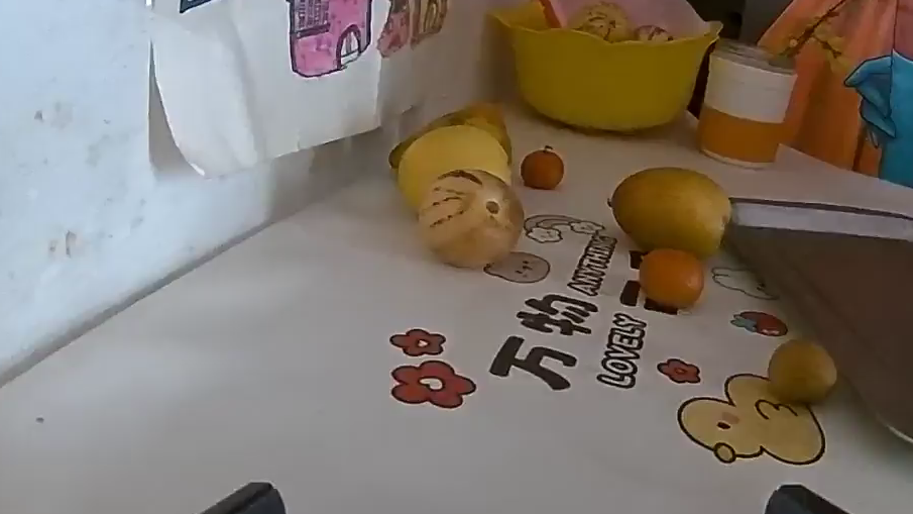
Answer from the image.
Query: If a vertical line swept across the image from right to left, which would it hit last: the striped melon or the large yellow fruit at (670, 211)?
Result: The striped melon
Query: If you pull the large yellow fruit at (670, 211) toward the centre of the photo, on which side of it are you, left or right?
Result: Left
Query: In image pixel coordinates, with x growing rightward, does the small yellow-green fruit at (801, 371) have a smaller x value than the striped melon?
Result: No
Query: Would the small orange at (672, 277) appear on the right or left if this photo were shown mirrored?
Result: Left
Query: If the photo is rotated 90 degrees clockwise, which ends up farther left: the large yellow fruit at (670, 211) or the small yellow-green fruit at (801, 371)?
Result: The small yellow-green fruit
